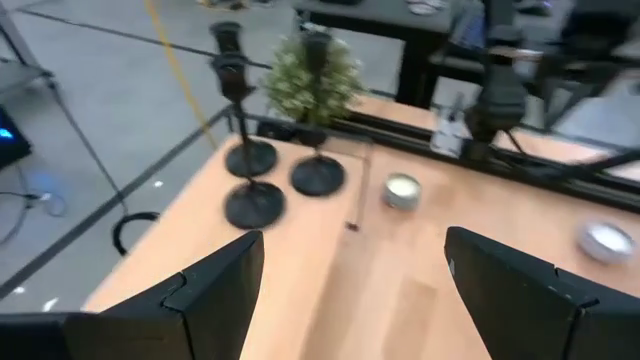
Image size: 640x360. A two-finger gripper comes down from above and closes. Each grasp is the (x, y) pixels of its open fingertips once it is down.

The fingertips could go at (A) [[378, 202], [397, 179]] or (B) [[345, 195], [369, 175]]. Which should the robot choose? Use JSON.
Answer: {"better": "A", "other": "misses"}

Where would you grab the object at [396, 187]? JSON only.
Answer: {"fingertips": [[377, 190], [423, 202]]}

